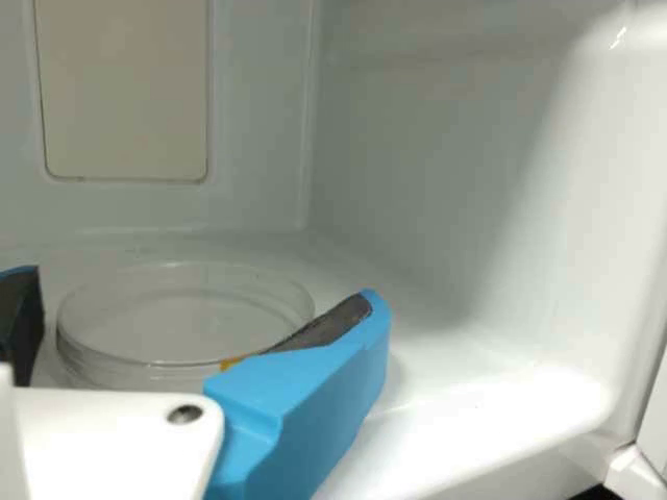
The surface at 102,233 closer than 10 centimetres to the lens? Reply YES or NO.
NO
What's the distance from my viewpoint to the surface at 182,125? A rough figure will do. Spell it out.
thirty-one centimetres
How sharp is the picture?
The picture is a little soft and grainy, but the main shapes are easy to make out.
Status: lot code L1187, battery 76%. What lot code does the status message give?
The lot code is L1187.
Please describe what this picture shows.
A gripper with blue and black fingers reaches toward a clear, shallow round dish inside a white, smooth-walled compartment with a beige panel on its back wall.
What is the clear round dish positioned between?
The two gripper fingers
